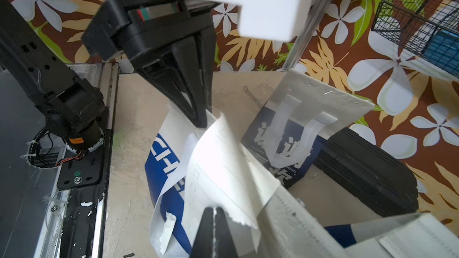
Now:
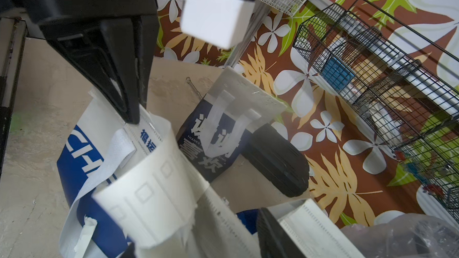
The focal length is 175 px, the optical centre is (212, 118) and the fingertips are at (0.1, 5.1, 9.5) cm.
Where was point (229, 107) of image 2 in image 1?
[294, 112]
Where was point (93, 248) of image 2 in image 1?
[173, 241]
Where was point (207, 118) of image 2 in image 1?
[270, 126]
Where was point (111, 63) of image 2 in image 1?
[181, 77]
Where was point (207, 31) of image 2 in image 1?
[266, 28]
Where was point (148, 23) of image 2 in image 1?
[207, 35]
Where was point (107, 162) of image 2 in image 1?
[182, 164]
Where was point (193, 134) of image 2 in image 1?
[256, 144]
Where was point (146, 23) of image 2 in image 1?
[205, 35]
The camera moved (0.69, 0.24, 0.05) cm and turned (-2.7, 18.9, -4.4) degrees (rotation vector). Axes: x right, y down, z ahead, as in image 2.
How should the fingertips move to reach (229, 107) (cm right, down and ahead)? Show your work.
In image 1: (294, 112)
Lens distortion: small
With the camera's turn undone = (294, 112) rotated by (2.7, -18.9, 4.4) degrees = (232, 108)
Shift in x = 232 - 229 = 3 px, too small to triangulate
Depth by eye ≈ 32.7 cm
Right of the camera ≈ 3.2 cm
Down from the camera ≈ -1.9 cm
Offset = (right, down, depth) - fingertips = (3.2, -1.9, 32.7) - (0.1, 5.1, 9.5) = (3.1, -7.0, 23.2) cm
Would closing now pinch that exact spot? no
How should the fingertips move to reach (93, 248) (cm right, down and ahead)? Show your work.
In image 1: (173, 241)
Lens distortion: small
With the camera's turn undone = (173, 241) rotated by (2.7, -18.9, 4.4) degrees = (97, 240)
Shift in y = 240 - 248 = -8 px, too small to triangulate
Depth by eye ≈ 18.6 cm
Right of the camera ≈ -12.7 cm
Down from the camera ≈ 12.9 cm
Offset = (right, down, depth) - fingertips = (-12.7, 12.9, 18.6) - (0.1, 5.1, 9.5) = (-12.8, 7.8, 9.1) cm
Would closing now pinch that exact spot? no
